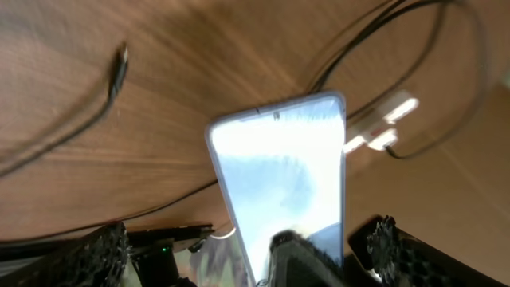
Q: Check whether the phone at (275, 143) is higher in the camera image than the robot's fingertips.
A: yes
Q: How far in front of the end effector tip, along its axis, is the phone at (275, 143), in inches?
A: about 2.1 inches
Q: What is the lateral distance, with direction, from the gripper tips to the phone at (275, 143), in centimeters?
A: right 1.1 centimeters
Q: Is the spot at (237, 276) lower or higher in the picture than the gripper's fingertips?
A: lower
